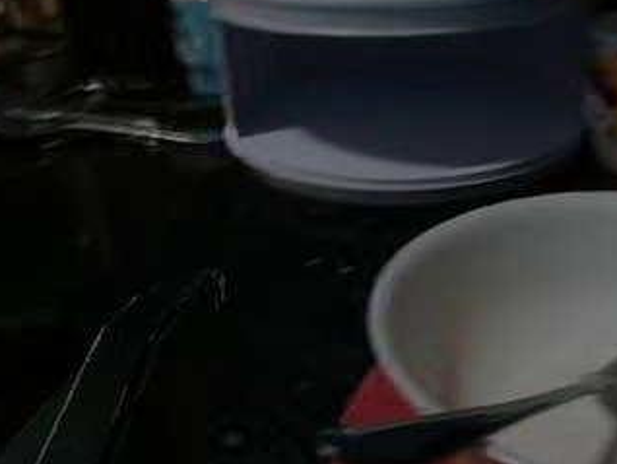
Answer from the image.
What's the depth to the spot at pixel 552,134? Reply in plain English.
That's 446 millimetres.
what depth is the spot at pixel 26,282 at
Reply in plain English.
Estimated at 368 millimetres.
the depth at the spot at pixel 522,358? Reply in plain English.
Estimated at 252 millimetres.
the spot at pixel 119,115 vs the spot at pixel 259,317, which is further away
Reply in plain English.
That would be the spot at pixel 119,115.
